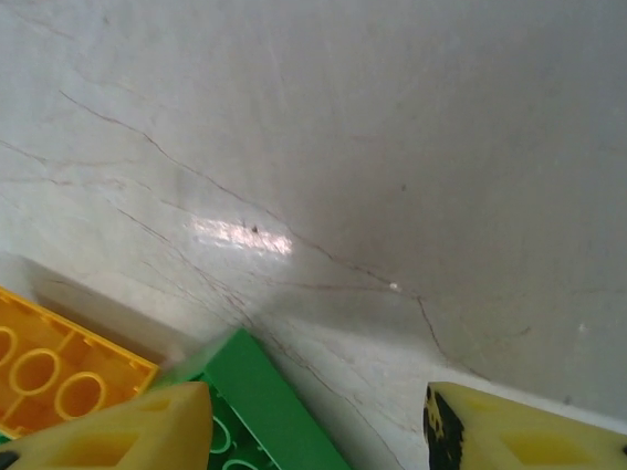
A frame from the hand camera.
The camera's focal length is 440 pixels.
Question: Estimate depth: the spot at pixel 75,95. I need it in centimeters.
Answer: 11.2 centimeters

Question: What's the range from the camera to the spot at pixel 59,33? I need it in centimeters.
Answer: 10.8 centimeters

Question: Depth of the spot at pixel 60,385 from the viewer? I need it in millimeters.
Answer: 121 millimeters

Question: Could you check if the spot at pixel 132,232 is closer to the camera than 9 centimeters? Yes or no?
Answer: No

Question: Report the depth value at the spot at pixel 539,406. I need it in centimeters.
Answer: 9.9 centimeters

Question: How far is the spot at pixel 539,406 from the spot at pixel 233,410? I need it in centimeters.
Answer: 7.1 centimeters

